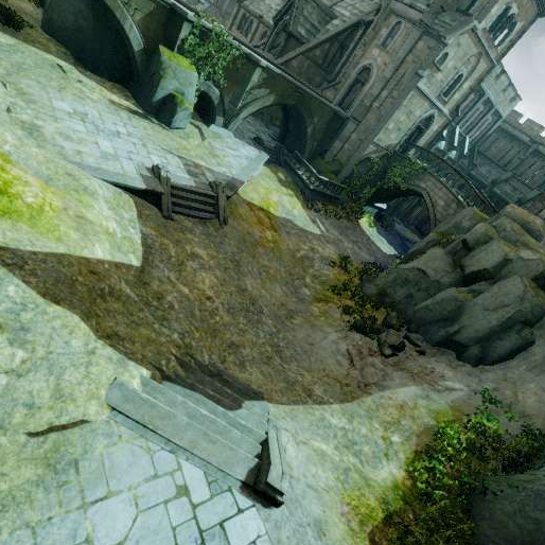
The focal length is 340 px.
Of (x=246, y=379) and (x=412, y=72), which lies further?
(x=412, y=72)

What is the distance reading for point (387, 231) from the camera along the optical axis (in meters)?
36.8

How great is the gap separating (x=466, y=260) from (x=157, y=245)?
14537mm

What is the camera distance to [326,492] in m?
8.67

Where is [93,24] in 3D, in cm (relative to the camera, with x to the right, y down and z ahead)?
(-924, -1265, 1774)

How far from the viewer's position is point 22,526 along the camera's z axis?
4.52 metres

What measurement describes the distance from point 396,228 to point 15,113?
3684 centimetres

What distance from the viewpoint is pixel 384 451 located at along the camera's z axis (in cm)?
1055

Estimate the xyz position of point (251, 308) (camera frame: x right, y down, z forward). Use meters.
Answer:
(-0.86, 1.44, 13.37)

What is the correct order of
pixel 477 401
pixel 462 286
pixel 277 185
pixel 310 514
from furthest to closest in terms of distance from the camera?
pixel 277 185 → pixel 462 286 → pixel 477 401 → pixel 310 514

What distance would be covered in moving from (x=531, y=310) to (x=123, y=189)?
16.1m

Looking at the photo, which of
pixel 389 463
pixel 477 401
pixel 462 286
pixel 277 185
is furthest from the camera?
pixel 277 185

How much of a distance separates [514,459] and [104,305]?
13.1 meters

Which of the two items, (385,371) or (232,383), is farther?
(385,371)

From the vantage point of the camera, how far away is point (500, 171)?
41842 mm

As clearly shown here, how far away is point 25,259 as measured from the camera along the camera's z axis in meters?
7.15

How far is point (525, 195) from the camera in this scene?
1536 inches

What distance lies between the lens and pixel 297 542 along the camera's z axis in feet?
21.7

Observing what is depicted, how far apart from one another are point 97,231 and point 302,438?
864 cm

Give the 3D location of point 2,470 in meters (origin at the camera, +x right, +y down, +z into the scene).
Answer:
(-4.21, 3.09, 4.85)

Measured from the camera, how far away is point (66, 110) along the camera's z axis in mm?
14189

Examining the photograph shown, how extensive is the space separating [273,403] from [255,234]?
960cm

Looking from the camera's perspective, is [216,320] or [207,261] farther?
[207,261]
